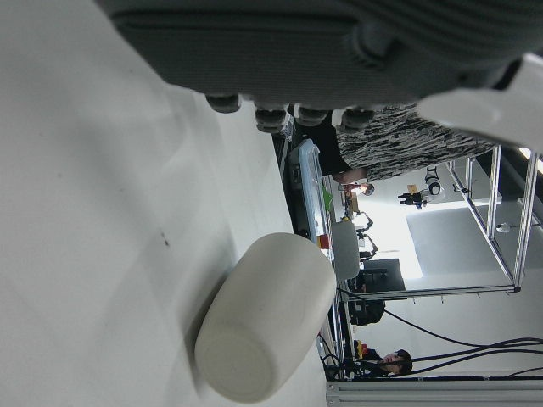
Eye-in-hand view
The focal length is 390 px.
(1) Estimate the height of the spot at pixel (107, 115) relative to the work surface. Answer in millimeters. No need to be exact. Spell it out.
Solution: zero millimetres
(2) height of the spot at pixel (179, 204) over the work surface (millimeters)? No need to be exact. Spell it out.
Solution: zero millimetres
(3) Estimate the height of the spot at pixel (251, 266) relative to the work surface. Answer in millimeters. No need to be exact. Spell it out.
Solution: thirty millimetres
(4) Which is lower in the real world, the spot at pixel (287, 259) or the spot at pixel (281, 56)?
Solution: the spot at pixel (287, 259)
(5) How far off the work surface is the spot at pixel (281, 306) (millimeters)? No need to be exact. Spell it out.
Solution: fifty-three millimetres
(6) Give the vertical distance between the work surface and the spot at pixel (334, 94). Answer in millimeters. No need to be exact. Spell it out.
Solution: one hundred four millimetres
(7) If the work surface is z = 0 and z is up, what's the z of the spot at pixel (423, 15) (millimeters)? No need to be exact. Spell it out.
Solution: one hundred twenty millimetres
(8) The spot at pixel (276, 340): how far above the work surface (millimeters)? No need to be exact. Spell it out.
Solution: fifty-two millimetres
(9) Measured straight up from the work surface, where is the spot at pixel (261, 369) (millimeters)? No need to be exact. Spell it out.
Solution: forty-three millimetres
